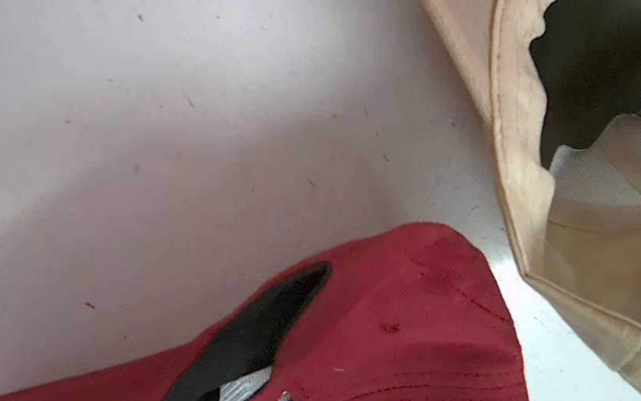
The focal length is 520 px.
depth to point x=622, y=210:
0.251 meters
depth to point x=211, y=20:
0.223 meters
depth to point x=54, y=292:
0.213 meters
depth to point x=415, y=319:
0.208 meters
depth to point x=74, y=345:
0.216 meters
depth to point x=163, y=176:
0.221 meters
